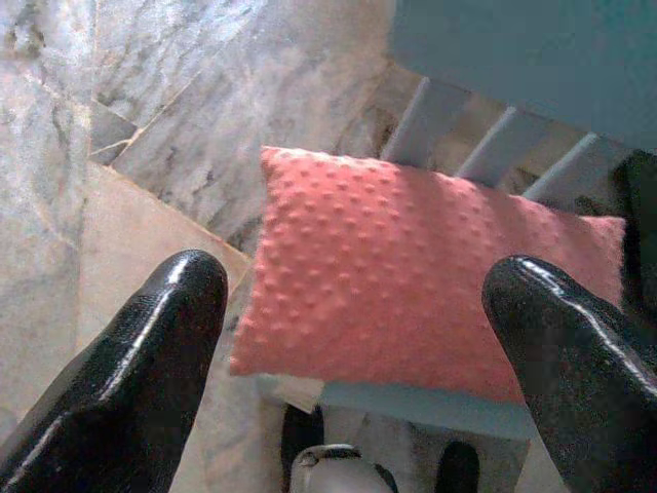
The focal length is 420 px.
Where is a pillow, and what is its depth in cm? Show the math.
Position in the image: (410, 278)
Edges: (418, 386), (446, 175)
Span in the image = √((446 - 418)² + (386 - 175)²) = 213 px
Real span ≈ 21.2 cm
Distance = focal length × real span / span in the image = 420 × 21.2 / 213 = 41.8 cm
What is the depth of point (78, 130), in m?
0.744
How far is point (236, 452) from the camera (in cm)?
63.6
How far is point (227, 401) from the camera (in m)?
0.655
